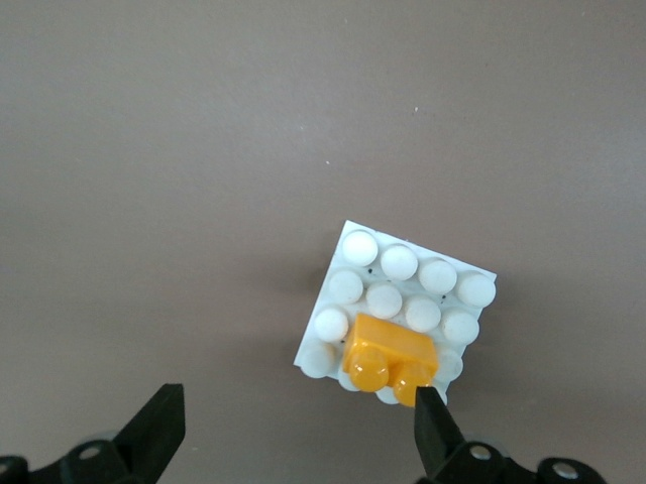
depth reading for the surface at (587, 209) - 0.30 m.
3D distance between the surface at (587, 209) and the surface at (583, 407) - 0.17 m.
the surface at (583, 407) depth - 0.33 m.
3D distance between the surface at (357, 392) and the surface at (598, 175) - 0.26 m.
camera-to-surface at (36, 157) distance - 0.31 m.
